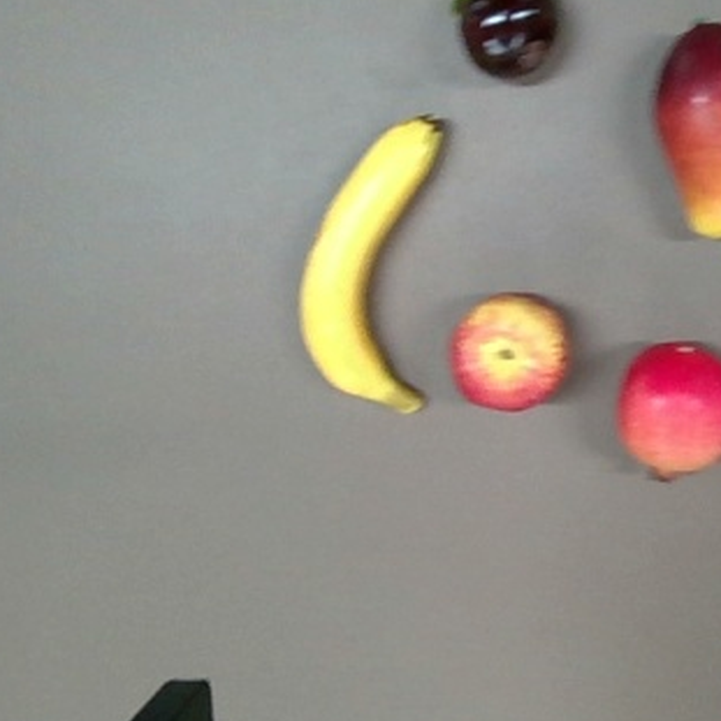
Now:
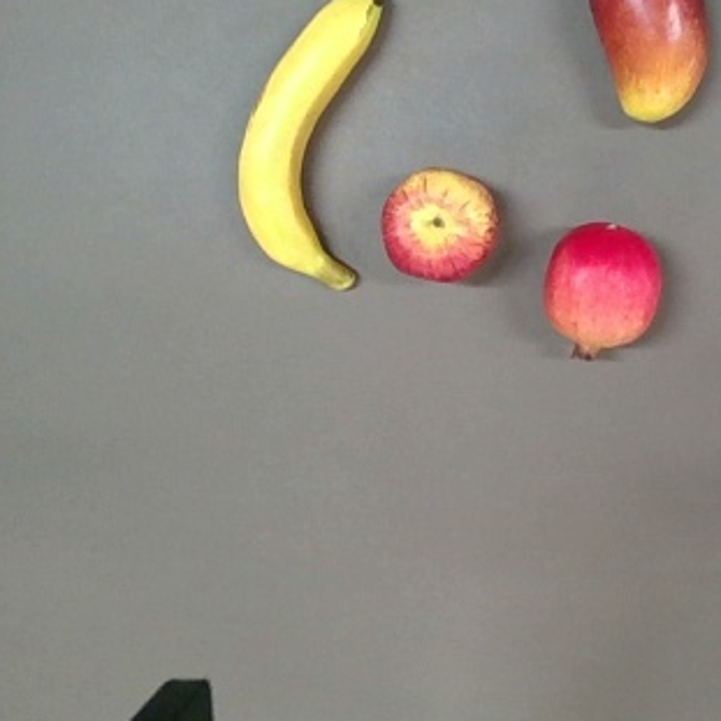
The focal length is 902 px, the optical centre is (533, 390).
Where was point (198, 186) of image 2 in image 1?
[260, 315]
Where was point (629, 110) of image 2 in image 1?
[700, 228]
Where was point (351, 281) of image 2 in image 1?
[419, 405]
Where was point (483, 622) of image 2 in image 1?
out of view
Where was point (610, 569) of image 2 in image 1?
[694, 685]
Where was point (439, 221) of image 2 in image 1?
[509, 353]
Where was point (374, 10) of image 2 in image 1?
[433, 136]
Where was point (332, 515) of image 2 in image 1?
[407, 637]
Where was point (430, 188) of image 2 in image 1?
[498, 321]
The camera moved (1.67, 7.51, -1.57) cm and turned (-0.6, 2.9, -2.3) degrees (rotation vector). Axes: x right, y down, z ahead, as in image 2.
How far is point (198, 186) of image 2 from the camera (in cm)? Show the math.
Same point in image 1: (260, 315)
Lens distortion: small
With the camera's turn undone = (260, 315) rotated by (0.6, -2.9, 2.3) degrees = (213, 292)
Parallax in y = 292 - 186 = 106 px
Pixels from centre = 292 - 390 = -98 px
Depth = (focal length × move down - pixels from centre × move ahead) / parallax = (902 × 7.51 - (-98) × (-1.57)) / 106 = (6774.02 - 153.86) / 106 = 6620.16 / 106 = 62.5 cm
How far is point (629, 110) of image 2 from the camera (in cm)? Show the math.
Same point in image 1: (700, 228)
Lens distortion: small
With the camera's turn undone = (700, 228) rotated by (0.6, -2.9, 2.3) degrees = (660, 225)
Parallax in y = 225 - 110 = 115 px
Pixels from centre = 225 - 390 = -165 px
Depth = (focal length × move down - pixels from centre × move ahead) / parallax = (902 × 7.51 - (-165) × (-1.57)) / 115 = (6774.02 - 259.05) / 115 = 6514.97 / 115 = 56.7 cm
